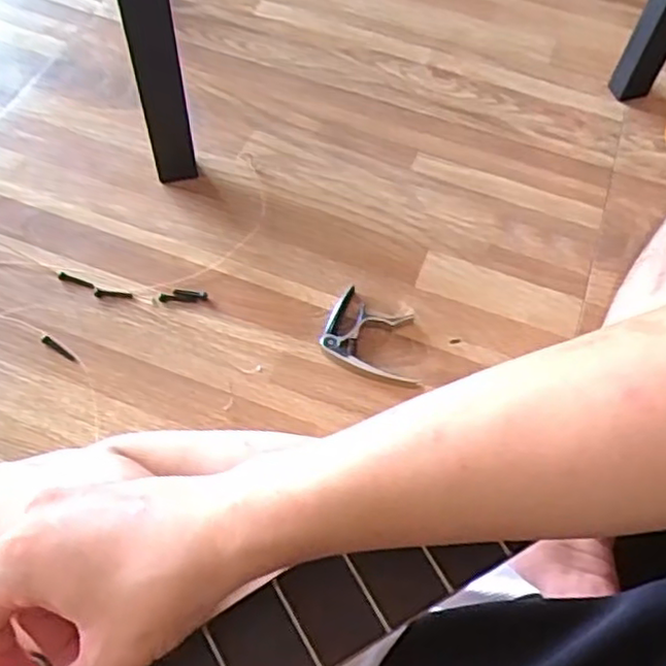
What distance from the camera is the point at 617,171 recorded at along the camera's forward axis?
0.697m

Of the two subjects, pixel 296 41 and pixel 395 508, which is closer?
pixel 395 508

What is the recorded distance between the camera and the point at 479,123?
0.722 meters

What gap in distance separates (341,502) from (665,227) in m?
0.388

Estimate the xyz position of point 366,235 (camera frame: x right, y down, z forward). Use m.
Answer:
(0.031, -0.090, 0.638)

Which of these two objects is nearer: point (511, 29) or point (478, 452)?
point (478, 452)

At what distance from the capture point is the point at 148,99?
0.573m

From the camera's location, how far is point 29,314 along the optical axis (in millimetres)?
572

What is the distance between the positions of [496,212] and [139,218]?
13.19 inches

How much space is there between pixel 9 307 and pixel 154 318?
12.0cm

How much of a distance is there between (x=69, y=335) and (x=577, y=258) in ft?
1.489

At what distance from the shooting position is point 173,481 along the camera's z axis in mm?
292

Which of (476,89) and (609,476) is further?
(476,89)

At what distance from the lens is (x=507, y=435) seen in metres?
0.252

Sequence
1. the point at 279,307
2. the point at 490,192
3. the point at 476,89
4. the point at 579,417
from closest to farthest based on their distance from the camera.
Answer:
1. the point at 579,417
2. the point at 279,307
3. the point at 490,192
4. the point at 476,89

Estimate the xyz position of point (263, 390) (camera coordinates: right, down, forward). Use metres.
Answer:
(-0.056, 0.046, 0.554)

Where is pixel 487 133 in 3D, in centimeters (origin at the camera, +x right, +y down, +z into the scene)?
(15.9, -20.6, 71.3)

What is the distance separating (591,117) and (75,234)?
537mm

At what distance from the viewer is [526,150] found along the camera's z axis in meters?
0.706

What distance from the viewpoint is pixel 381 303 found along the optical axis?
0.601 m

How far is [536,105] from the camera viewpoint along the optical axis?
739 millimetres

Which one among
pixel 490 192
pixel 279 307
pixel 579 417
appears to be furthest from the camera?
pixel 490 192

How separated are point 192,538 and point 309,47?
2.109ft
